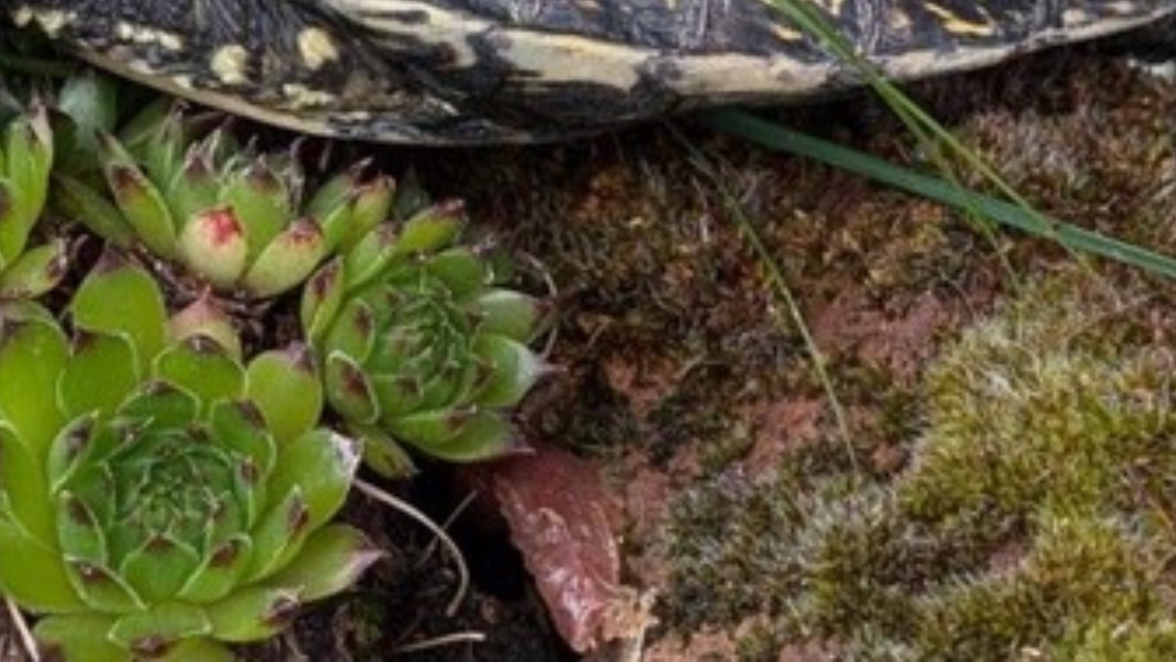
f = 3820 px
- Please report the distance between the lens and the succulent rosette located at <222, 201>. Roughly is fine.
- Looking through the camera, the succulent rosette located at <222, 201> is about 38 cm away.
- how long the succulent rosette located at <222, 201> in real life
Roughly is fine.
- Physically, the succulent rosette located at <222, 201> is about 3 cm in length.
